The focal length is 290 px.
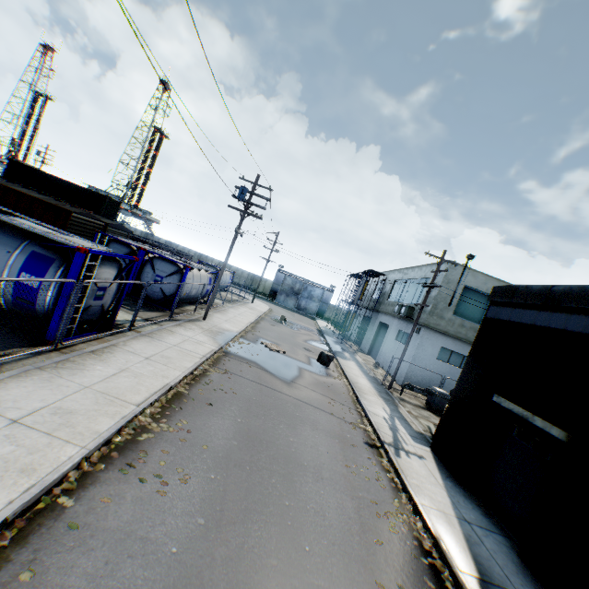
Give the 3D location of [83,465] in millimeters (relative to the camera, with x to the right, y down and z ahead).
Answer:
(-3795, 3088, 5284)

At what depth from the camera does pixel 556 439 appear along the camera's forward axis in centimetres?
796

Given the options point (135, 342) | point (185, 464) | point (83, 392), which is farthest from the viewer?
point (135, 342)

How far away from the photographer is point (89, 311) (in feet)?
32.2

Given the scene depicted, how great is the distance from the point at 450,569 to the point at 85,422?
8.17 metres

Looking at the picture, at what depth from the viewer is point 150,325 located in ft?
45.5

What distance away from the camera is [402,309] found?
81.7 ft

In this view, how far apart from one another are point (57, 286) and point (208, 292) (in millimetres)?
15539

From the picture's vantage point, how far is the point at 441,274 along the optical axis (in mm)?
21917

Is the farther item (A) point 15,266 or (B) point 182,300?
(B) point 182,300

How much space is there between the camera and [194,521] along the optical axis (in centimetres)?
511

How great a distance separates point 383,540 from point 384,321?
25.7 metres

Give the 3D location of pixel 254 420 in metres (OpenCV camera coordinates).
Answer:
(-1.26, 4.00, 9.31)

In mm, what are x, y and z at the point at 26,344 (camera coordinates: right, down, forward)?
(-7477, 1398, 8200)

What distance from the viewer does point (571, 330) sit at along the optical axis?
6639 millimetres

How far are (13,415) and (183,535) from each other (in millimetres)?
3986

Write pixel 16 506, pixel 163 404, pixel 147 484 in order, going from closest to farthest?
1. pixel 16 506
2. pixel 147 484
3. pixel 163 404

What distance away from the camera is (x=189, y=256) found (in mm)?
39362

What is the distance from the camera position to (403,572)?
5.73m

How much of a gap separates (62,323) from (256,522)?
23.9 ft

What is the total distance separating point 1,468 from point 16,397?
2076 millimetres

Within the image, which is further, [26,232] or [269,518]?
[26,232]

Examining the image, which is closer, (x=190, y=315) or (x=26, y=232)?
(x=26, y=232)
